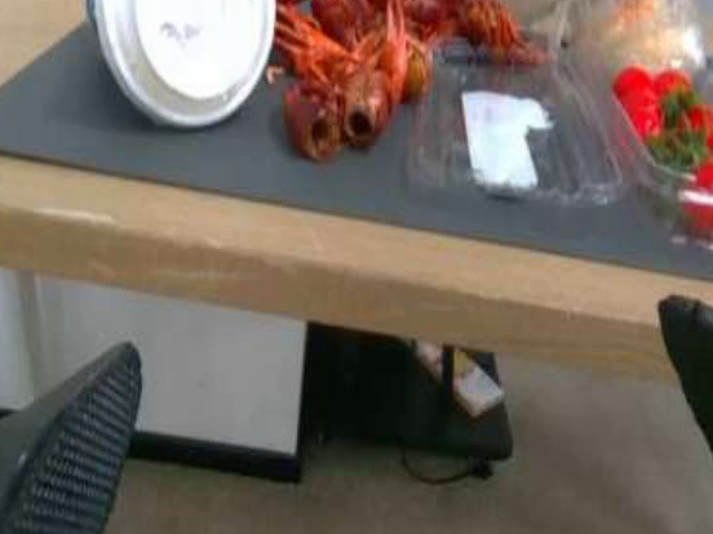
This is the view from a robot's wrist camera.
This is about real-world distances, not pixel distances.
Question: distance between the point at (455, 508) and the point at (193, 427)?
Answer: Going straight from the point at (455, 508) to the point at (193, 427) covers 49.6 cm.

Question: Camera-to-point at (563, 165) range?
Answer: In camera coordinates, the point at (563, 165) has a depth of 33.3 cm.

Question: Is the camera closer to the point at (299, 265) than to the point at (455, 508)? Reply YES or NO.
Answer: YES

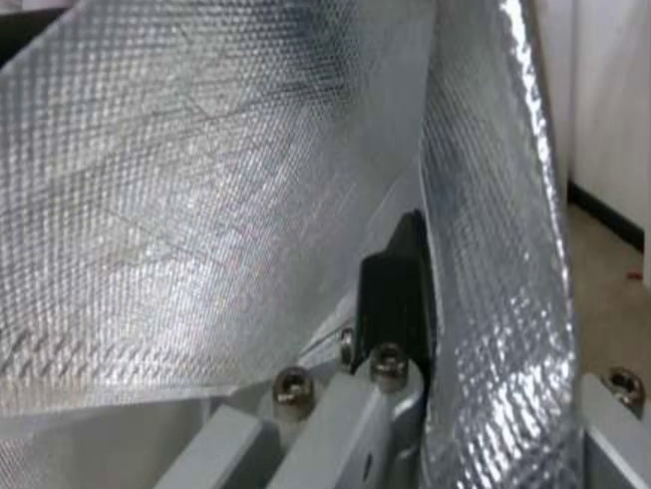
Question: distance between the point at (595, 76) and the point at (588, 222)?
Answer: Going straight from the point at (595, 76) to the point at (588, 222) covers 32.3 cm.

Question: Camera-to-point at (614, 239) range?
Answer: In camera coordinates, the point at (614, 239) has a depth of 128.3 cm.

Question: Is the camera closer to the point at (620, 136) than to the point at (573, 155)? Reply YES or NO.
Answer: YES

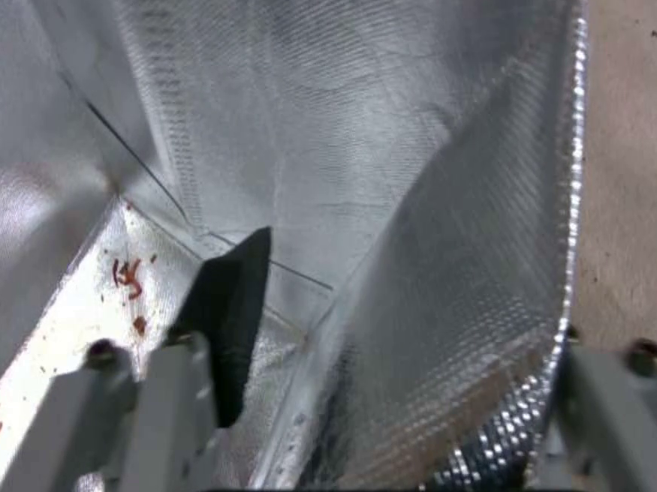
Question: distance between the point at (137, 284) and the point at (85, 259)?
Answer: Going straight from the point at (137, 284) to the point at (85, 259) covers 4.1 cm.

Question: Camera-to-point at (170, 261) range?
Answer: In camera coordinates, the point at (170, 261) has a depth of 29.8 cm.

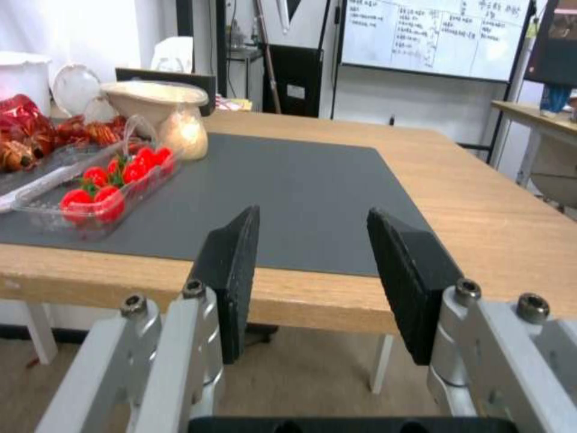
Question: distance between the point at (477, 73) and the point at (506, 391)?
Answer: Going straight from the point at (477, 73) to the point at (506, 391) covers 314.6 cm.

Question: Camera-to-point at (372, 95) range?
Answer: In camera coordinates, the point at (372, 95) has a depth of 287.6 cm.

